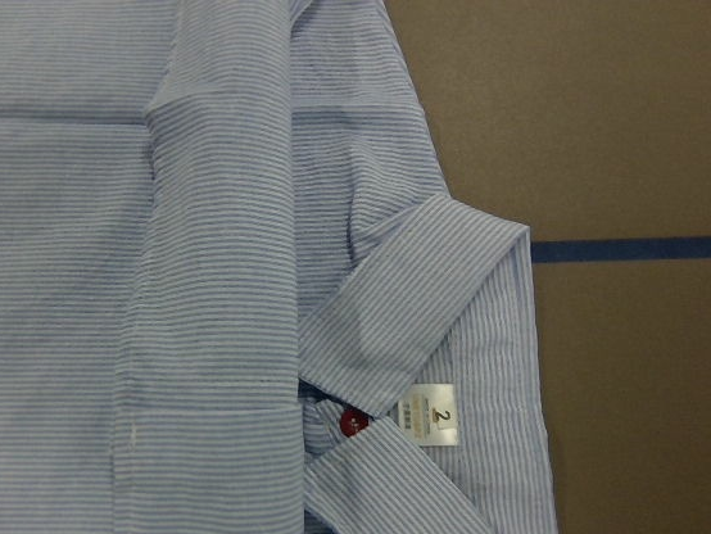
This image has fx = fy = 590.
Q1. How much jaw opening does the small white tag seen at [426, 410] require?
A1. 24 millimeters

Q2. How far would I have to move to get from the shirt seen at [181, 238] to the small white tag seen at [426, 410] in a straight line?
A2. 126 millimeters

